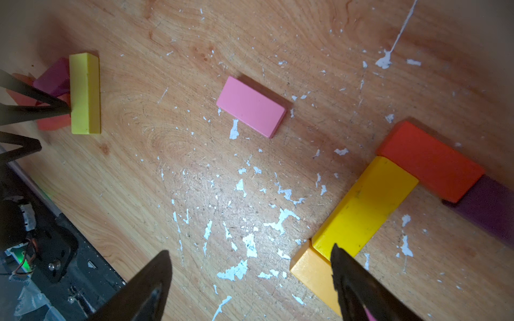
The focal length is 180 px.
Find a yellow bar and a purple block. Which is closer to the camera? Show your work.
Yellow bar: pixel (384, 185), depth ≈ 14.0 cm
Purple block: pixel (52, 83), depth ≈ 22.7 cm
Comparison: 14.0 < 22.7
Closer to the camera: yellow bar
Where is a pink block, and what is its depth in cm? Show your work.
Pixel: (240, 100)
Edge pixels: (222, 90), (278, 124)
Apparent size = √((278 - 222)² + (124 - 90)²) = 66 px
Physical size ≈ 6.1 cm
Depth = focal length · physical size / apparent size = 180 · 6.1 / 66 = 16.6 cm
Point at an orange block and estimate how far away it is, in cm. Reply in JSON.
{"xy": [443, 169], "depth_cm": 13.0}
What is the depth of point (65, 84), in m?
0.22
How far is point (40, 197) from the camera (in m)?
0.27
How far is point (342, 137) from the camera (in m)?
0.16
